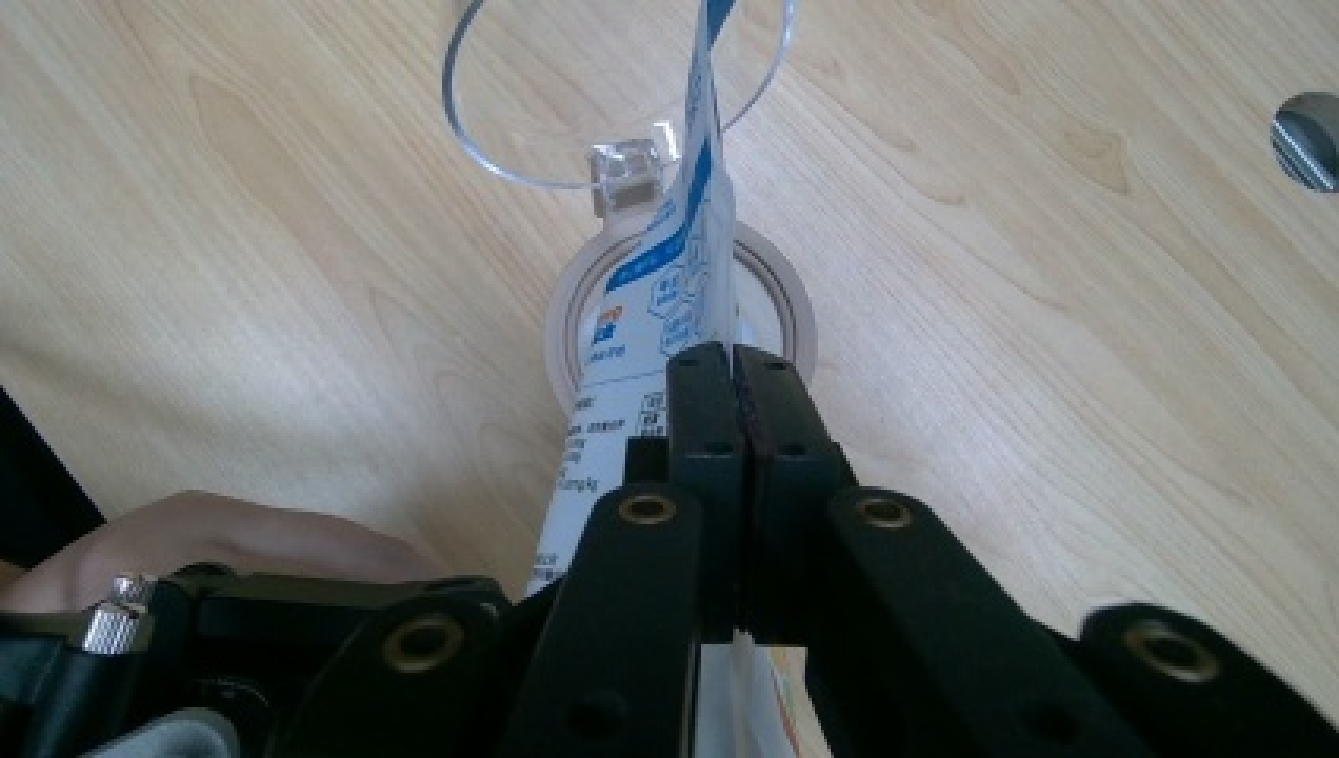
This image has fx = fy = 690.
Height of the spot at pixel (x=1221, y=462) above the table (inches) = 0
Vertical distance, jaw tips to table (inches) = 7
